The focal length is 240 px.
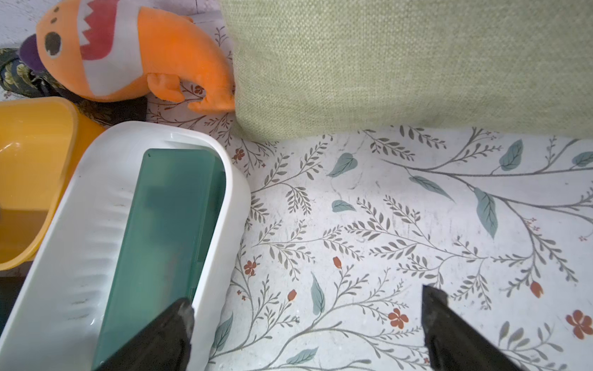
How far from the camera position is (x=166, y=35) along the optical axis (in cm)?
25.5

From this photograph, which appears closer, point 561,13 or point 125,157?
point 561,13

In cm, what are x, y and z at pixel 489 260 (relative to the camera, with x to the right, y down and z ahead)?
(16.0, 5.8, 19.0)

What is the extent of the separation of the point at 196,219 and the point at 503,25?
23.9 centimetres

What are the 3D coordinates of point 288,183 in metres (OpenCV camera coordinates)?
(-0.007, -0.003, 0.248)

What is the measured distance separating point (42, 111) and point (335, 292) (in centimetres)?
37.5

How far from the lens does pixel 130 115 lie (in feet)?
1.02

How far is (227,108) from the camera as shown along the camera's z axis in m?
0.27

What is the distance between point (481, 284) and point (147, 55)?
1.245ft

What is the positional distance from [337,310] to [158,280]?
155 mm

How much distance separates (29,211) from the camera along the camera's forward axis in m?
0.32

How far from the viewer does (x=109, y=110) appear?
30.2cm

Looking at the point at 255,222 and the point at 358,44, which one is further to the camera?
the point at 255,222

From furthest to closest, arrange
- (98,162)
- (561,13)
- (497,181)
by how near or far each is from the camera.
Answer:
1. (98,162)
2. (497,181)
3. (561,13)

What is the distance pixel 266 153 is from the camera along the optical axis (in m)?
0.26

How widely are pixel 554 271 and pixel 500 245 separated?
0.04 m

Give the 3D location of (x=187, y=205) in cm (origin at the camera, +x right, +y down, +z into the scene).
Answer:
(-9.6, 1.6, 21.6)

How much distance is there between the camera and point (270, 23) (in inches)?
5.99

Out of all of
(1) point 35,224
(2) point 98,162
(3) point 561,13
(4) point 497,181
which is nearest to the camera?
(3) point 561,13

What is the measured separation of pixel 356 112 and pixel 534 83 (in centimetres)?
10.8

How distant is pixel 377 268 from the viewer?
210mm

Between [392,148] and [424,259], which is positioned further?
[392,148]

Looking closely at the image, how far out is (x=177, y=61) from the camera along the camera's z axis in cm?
26.3
